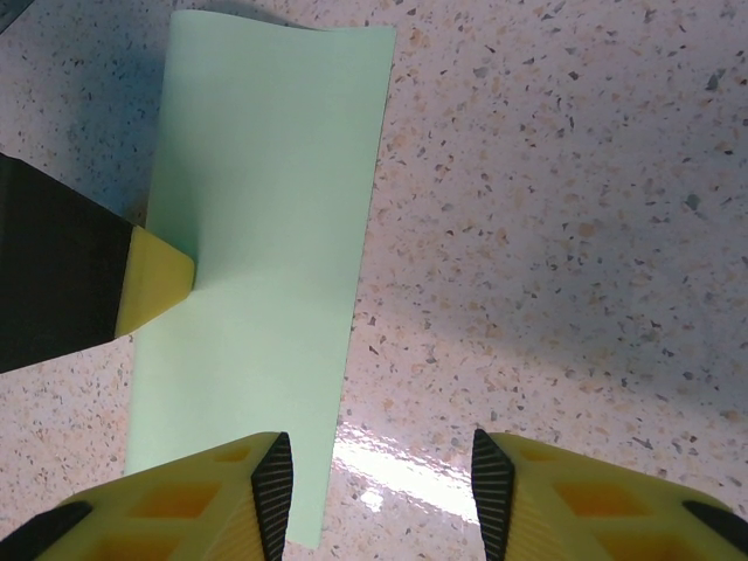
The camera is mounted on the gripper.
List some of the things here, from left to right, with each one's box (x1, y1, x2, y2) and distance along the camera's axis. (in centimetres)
1. black and yellow object: [0, 154, 194, 373]; 12.9 cm
2. light green paper: [126, 11, 395, 547]; 17.4 cm

